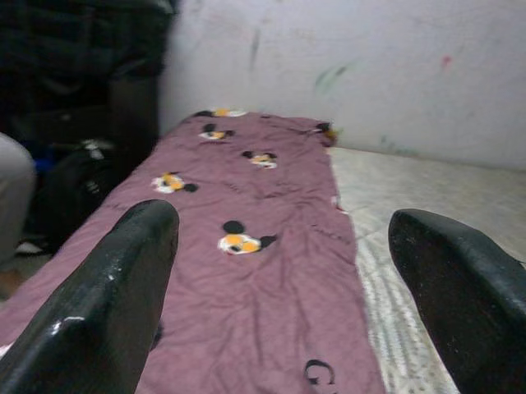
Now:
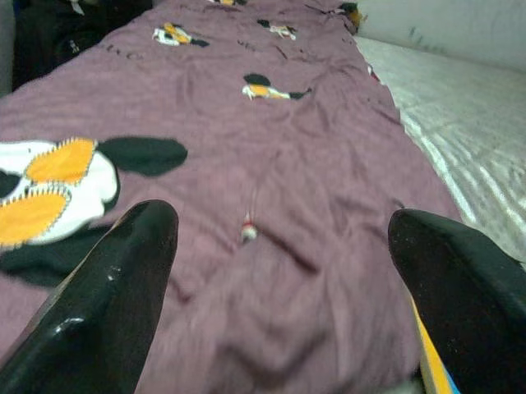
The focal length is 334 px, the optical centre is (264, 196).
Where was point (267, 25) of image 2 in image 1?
[251, 156]
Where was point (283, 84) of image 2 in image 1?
[256, 228]
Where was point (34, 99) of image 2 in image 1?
[52, 282]
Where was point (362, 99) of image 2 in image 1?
[322, 238]
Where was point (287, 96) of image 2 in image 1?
[257, 242]
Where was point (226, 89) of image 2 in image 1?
[206, 245]
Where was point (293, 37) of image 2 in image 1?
[274, 165]
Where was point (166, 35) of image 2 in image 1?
[163, 183]
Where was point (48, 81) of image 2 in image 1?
[65, 257]
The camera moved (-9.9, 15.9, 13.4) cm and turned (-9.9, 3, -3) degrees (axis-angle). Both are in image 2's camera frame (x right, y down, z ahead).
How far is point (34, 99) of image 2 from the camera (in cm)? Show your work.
Match in image 1: (52, 282)
Lens distortion: small
With the camera's turn undone = (52, 282) rotated by (9.9, -3, 3) degrees = (30, 213)
Shift in y = 213 - 99 = 114 px
Pixels from centre = 213 - 196 = 17 px
Depth = (focal length · move down - pixels from centre · move ahead) / shift = (334 · 15.9 - 17 · 13.4) / 114 = (5310.6 - 227.8) / 114 = 5082.8 / 114 = 44.6 cm
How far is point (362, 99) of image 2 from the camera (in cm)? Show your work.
Match in image 1: (322, 238)
Lens distortion: small
With the camera's turn undone = (322, 238) rotated by (9.9, -3, 3) degrees = (303, 182)
Shift in y = 182 - 99 = 83 px
Pixels from centre = 182 - 196 = -14 px
Depth = (focal length · move down - pixels from centre · move ahead) / shift = (334 · 15.9 - (-14) · 13.4) / 83 = (5310.6 - (-187.6)) / 83 = 5498.2 / 83 = 66.2 cm
